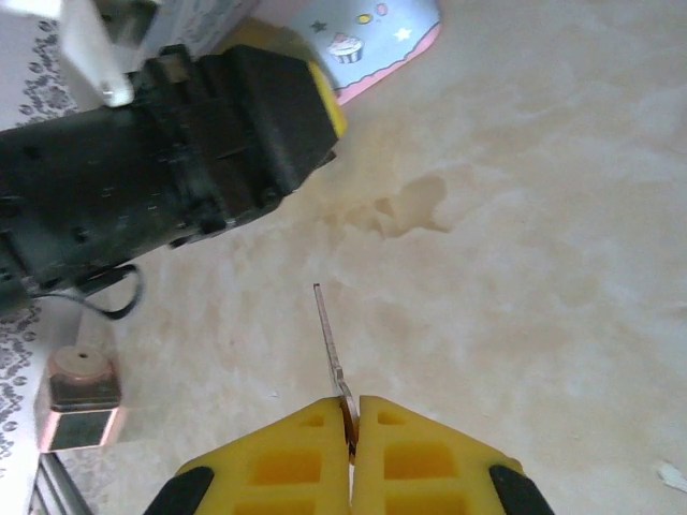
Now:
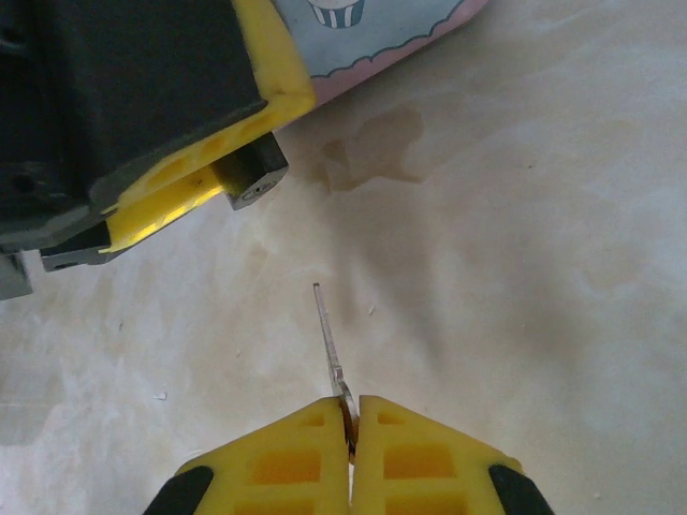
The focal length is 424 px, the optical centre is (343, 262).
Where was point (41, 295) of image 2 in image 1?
[156, 321]
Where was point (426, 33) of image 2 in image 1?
moved
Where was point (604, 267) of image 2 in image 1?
[574, 292]
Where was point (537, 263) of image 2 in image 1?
[531, 290]
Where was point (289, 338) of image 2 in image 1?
[366, 347]
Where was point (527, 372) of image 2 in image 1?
[530, 363]
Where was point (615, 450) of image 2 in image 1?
[585, 409]
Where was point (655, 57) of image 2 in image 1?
[599, 145]
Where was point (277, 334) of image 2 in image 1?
[357, 344]
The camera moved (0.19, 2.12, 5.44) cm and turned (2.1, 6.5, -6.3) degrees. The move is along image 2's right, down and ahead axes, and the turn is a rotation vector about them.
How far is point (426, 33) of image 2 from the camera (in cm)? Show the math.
In image 1: it moved, so can't triangulate
Depth ≈ 12.0 cm
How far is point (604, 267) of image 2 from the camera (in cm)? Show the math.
In image 1: (574, 292)
Lens distortion: small
With the camera's turn undone = (574, 292) rotated by (-2.1, -6.5, 6.3) degrees = (511, 327)
Shift in x = 511 - 604 = -93 px
Pixels from centre = 511 - 343 = 168 px
Depth = (focal length · move right - pixels from centre · move ahead) / shift = (424 · 0.19 - 168 · 5.44) / (-93) = (80.56 - 913.92) / (-93) = -833.36 / (-93) = 9.0 cm
